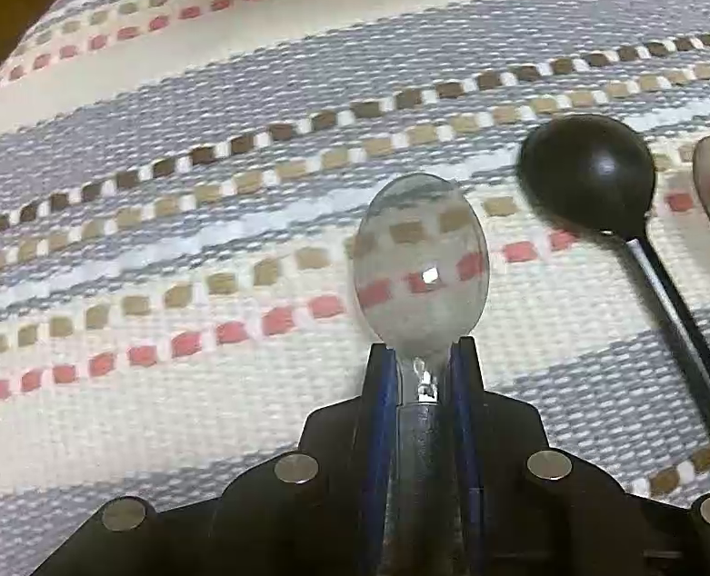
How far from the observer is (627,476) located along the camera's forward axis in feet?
0.39

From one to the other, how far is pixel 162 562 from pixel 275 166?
11.6 cm

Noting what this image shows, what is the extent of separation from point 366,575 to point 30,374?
12.2cm

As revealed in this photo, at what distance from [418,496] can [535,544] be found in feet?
0.16

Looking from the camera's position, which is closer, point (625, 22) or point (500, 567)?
point (500, 567)

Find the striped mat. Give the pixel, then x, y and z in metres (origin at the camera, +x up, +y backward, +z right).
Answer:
(152, 129), at (0.049, -0.168, -0.067)

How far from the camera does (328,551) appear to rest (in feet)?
0.23

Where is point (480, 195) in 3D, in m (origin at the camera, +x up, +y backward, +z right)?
(0.025, -0.148, 0.034)

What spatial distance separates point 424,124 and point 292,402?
3.43 inches

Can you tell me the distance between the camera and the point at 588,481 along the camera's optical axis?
74 millimetres

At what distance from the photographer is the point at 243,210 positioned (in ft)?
0.51

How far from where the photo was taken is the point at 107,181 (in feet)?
0.54

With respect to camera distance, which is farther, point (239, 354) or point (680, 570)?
point (239, 354)

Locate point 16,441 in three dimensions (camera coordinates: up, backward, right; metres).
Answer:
(-0.047, -0.138, -0.099)

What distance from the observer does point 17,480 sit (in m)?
0.13

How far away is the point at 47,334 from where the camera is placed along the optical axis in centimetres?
14.8

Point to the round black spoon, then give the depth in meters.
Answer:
[590, 171], 0.139 meters

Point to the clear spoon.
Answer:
(420, 257)

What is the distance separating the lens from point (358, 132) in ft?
0.52
